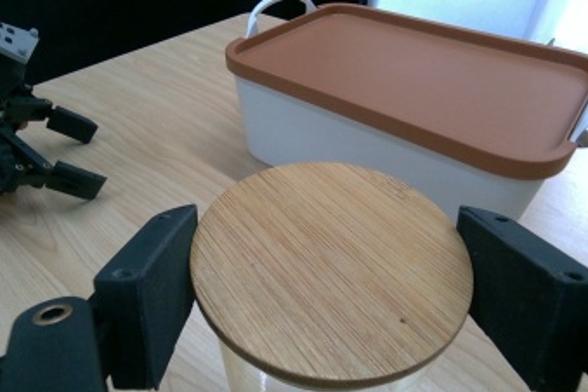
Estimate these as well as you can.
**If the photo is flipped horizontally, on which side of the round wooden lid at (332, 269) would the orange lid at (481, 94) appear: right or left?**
left

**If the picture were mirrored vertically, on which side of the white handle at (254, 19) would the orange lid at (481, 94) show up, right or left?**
right

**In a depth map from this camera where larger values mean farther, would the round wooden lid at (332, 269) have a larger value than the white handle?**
no

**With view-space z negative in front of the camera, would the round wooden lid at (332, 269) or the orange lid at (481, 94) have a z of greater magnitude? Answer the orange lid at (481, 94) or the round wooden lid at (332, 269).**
the orange lid

